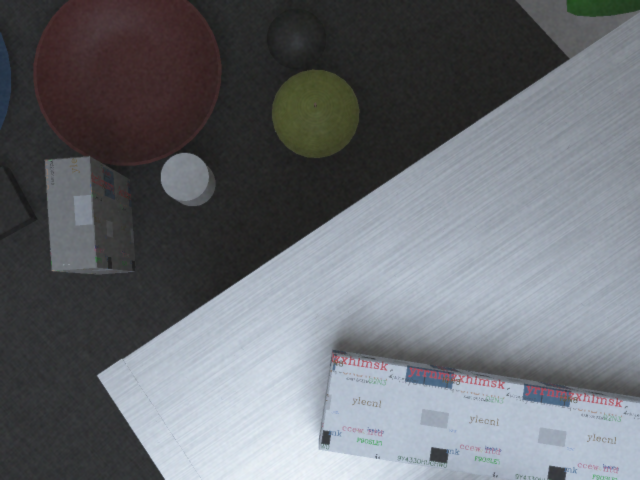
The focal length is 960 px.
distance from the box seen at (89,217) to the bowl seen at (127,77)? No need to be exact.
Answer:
approx. 219 millimeters
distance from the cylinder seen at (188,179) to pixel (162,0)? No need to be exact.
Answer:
approx. 183 millimeters
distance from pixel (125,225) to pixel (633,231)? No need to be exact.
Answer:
approx. 521 millimeters
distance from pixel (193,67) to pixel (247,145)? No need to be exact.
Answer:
approx. 92 millimeters
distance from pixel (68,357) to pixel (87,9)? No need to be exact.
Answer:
approx. 337 millimeters
